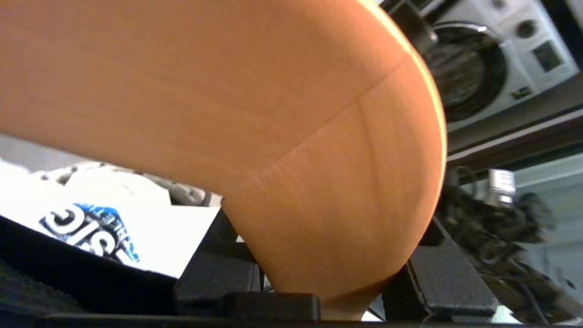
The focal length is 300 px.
Q1. Quick one: depth of the spot at (491, 74)?
A1. ~990 millimeters

Q2. Quick one: depth of the spot at (163, 236)?
A2. ~514 millimeters

Q3. Quick one: depth of the spot at (524, 89)?
A3. ~1009 millimeters

